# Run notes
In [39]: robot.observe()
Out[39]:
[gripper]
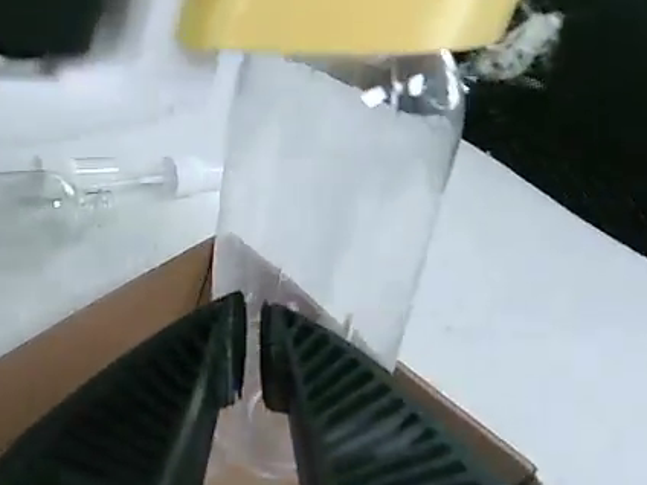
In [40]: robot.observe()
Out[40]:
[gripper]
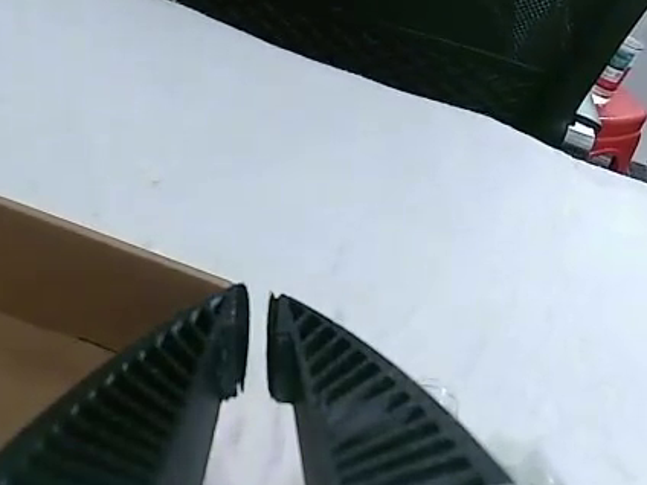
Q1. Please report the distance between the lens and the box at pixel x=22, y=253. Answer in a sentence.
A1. The camera is separated from the box at pixel x=22, y=253 by 8.6 inches.

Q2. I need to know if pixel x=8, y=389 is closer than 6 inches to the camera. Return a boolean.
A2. False

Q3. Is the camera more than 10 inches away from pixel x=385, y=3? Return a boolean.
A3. True

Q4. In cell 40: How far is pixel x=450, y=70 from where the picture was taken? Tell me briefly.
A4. The depth at pixel x=450, y=70 is 23.2 inches.

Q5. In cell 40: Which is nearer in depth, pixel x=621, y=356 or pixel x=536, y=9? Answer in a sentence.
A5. Comparing pixel x=621, y=356 and pixel x=536, y=9, the smaller distance from the camera belongs to pixel x=621, y=356.

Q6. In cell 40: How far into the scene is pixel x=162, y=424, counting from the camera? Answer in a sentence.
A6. The estimated depth of pixel x=162, y=424 from the camera is 3.8 inches.

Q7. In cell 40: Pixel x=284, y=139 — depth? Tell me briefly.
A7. From the lens, pixel x=284, y=139 is about 14.3 inches away.

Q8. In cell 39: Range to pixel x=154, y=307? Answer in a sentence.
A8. From the look of it, pixel x=154, y=307 is 11.3 inches from the camera.

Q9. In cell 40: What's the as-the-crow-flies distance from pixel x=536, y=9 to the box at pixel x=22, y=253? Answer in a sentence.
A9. Going straight from pixel x=536, y=9 to the box at pixel x=22, y=253 covers 18.1 inches.

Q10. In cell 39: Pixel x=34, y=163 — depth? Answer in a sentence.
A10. The distance between the camera and pixel x=34, y=163 comes out to 14.3 inches.

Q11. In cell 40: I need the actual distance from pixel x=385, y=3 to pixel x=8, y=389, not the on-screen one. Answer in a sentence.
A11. The vector from pixel x=385, y=3 to pixel x=8, y=389 has a length of 17.9 inches.

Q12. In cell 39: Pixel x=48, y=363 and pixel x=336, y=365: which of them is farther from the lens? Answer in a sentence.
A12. Of the two, pixel x=48, y=363 and pixel x=336, y=365, the farther is pixel x=48, y=363.

